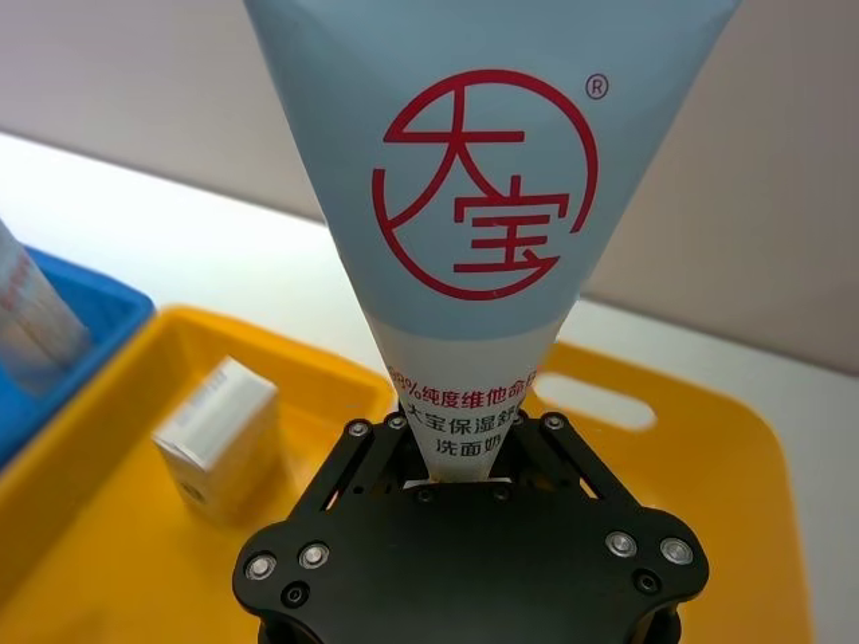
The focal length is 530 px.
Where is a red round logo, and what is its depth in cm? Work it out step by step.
Pixel: (508, 215)
Endpoints: (415, 275), (551, 85)
Size in the image = √((551 − 415)² + (275 − 85)²) = 234 px
Actual size ≈ 3.5 cm
Distance from the camera = focal length × actual size ÷ size in the image = 530 × 3.5 ÷ 234 = 7.9 cm
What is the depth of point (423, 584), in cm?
9.9
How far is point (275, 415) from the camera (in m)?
0.315
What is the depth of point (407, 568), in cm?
10.2
